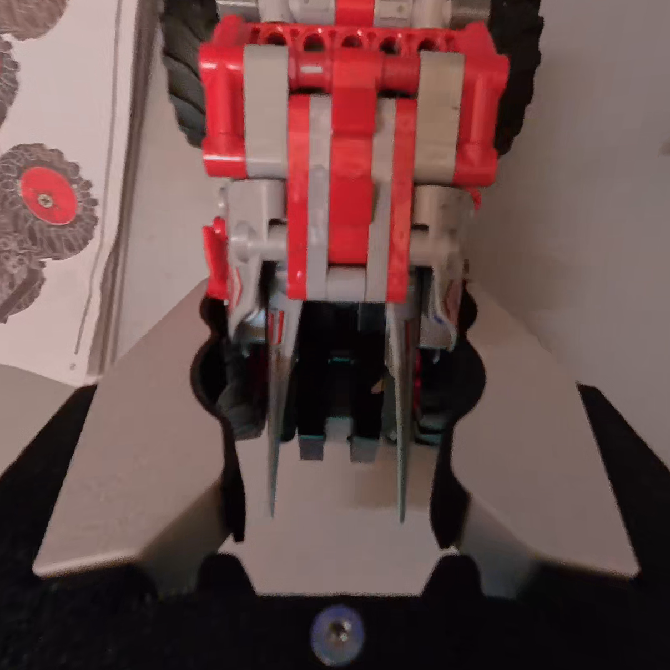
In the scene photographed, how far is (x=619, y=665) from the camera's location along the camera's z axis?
4.8cm

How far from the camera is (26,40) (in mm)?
169

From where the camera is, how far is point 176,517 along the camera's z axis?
0.219 feet

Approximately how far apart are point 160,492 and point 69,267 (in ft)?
0.543

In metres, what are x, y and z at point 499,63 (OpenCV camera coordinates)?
(0.031, -0.051, 0.083)

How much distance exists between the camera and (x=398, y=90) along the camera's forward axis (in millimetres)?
87

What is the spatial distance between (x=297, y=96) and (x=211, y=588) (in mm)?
83

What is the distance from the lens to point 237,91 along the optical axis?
87mm

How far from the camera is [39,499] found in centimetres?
6.9

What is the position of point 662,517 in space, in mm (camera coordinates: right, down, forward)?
(49, 27, 66)

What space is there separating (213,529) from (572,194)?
19.6 cm

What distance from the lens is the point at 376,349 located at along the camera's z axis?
4.85 inches

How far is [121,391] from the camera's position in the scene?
90 mm

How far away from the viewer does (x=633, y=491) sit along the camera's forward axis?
0.231ft

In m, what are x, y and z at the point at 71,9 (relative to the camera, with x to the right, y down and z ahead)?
(-0.097, -0.120, 0.165)

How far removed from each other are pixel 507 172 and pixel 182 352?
15.9 centimetres

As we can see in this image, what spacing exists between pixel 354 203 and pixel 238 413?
6.3 centimetres
